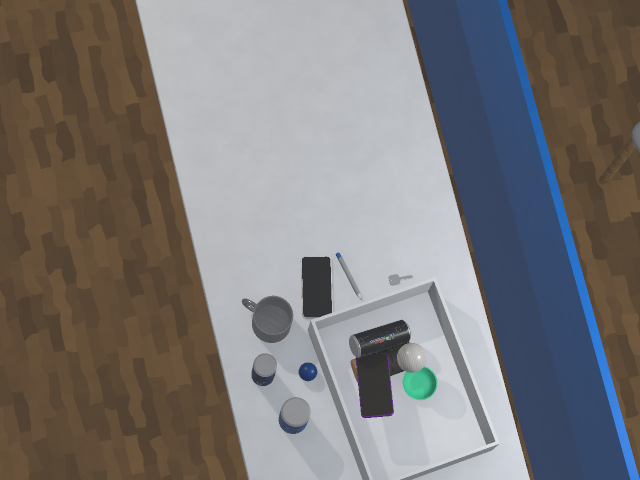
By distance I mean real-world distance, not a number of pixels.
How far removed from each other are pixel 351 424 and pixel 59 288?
1293 millimetres

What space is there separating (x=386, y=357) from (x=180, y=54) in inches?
34.46

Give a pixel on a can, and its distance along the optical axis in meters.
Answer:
(379, 338), 4.517 meters

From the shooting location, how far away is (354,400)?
459.6 cm

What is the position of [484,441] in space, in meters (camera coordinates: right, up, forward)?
(0.373, -0.457, 4.594)

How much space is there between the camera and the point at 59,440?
17.615ft

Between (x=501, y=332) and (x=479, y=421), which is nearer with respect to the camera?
(x=479, y=421)

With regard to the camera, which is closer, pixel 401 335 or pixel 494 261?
pixel 401 335

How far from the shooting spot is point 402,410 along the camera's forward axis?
459.8 cm

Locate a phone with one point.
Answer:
(316, 286)

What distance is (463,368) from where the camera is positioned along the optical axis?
4.556m

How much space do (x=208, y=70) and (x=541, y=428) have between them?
128.9cm

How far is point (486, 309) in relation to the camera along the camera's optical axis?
18.143 ft

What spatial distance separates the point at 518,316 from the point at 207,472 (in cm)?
93.2

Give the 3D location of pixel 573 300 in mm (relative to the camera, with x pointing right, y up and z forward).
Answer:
(570, -136, 4552)

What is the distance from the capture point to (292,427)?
4471 millimetres

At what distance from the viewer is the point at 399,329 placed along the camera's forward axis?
4537 millimetres

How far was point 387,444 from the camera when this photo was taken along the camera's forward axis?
4578 millimetres

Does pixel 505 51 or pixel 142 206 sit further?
pixel 142 206
